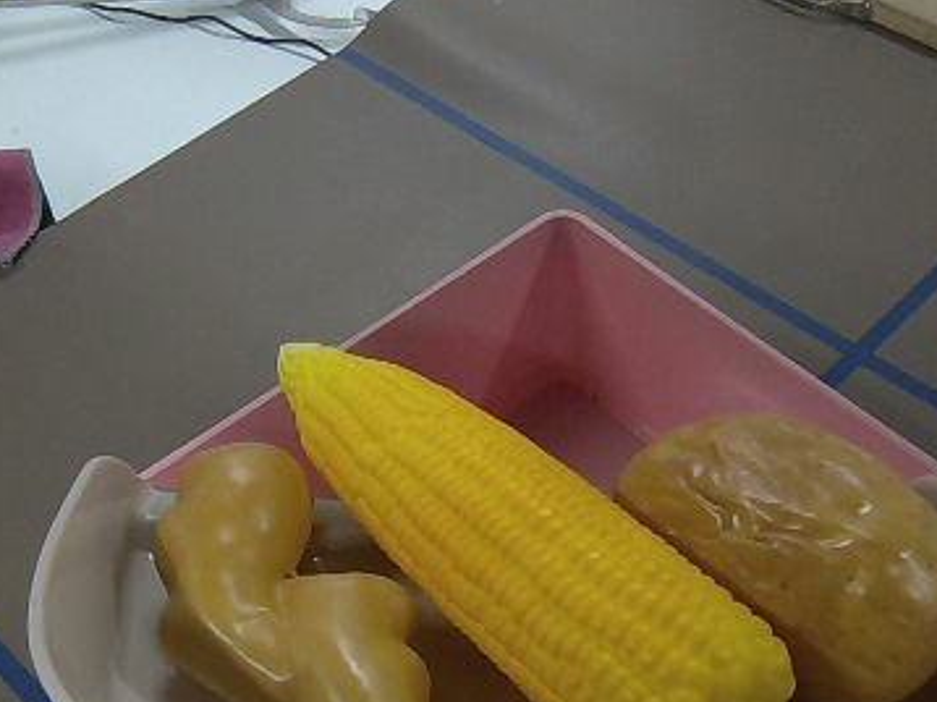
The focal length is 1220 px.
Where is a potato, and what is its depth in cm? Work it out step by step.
Position in the image: (783, 509)
Edges: (703, 422), (930, 676)
Apparent span = √((930 - 703)² + (676 - 422)²) = 341 px
Actual span ≈ 7.0 cm
Distance from the camera = focal length × actual span / apparent span = 1220 × 7.0 / 341 = 25.0 cm
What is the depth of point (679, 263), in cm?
66.3
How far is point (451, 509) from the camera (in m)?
0.256
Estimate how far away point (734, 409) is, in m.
0.524
